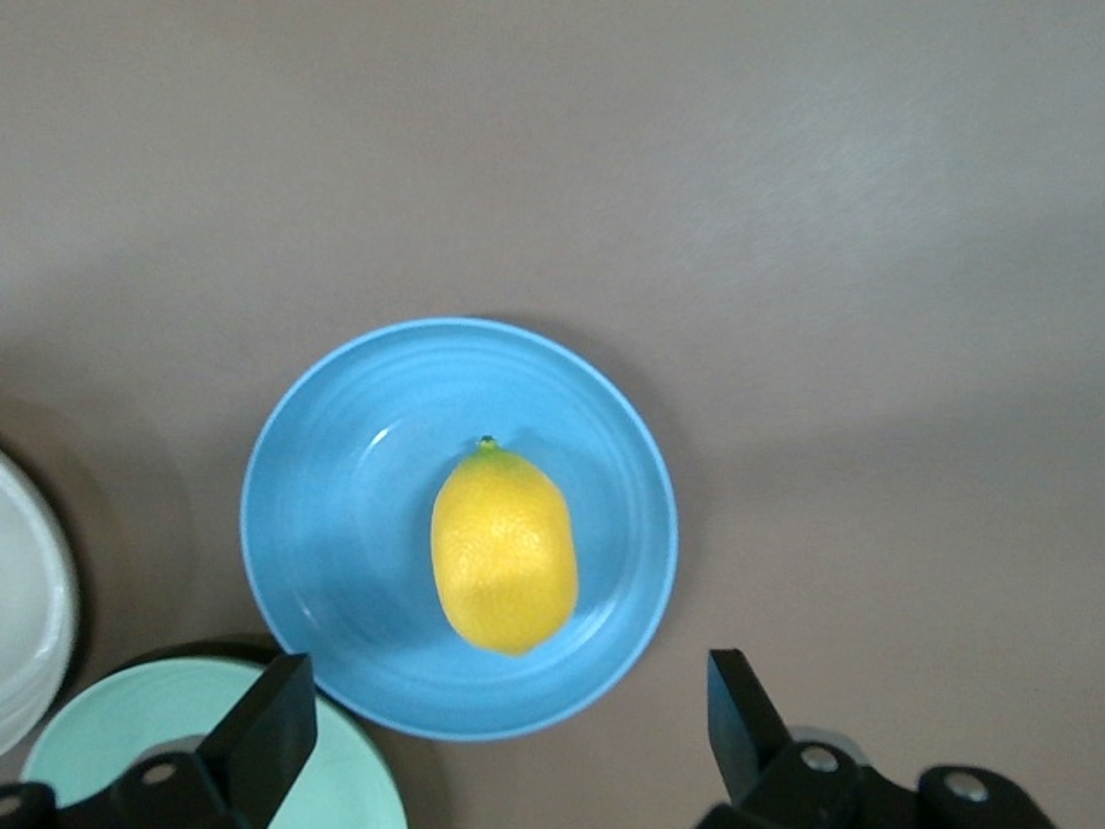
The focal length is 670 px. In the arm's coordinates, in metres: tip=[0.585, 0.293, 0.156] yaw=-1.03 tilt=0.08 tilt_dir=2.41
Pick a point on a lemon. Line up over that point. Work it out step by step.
Lemon: at (505, 550)
Where the gripper would land: (544, 537)
Error right in the picture ≈ -0.015 m
Error up in the picture ≈ -0.003 m
Picture right, in the arm's axes = (cos(yaw), sin(yaw)) = (cos(-1.03), sin(-1.03)) = (0.515, -0.857)
Picture up, in the arm's axes = (-sin(yaw), cos(yaw)) = (0.857, 0.515)
Move = error right · picture right + error up · picture up = -0.015 · (0.515, -0.857) + (-0.003) · (0.857, 0.515) = (-0.010, 0.011) m
Goal = tip + move = (0.585, 0.293) + (-0.010, 0.011) = (0.575, 0.304) m
Distance to move = √((-0.010)² + 0.011²) = 0.015 m
Lined up before the move (within 0.02 m)? 0.015 < 0.02, so yes
